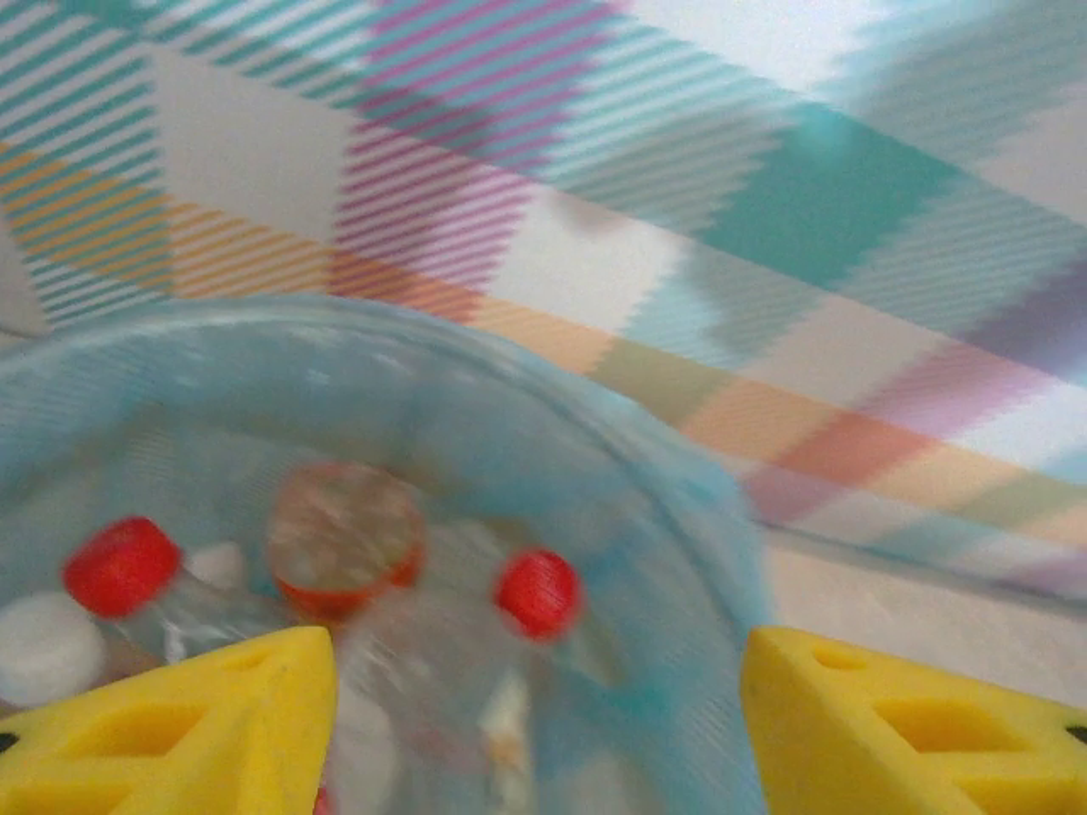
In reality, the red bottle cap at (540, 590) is 0.027m wide.
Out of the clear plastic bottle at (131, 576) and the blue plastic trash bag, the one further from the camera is the blue plastic trash bag.
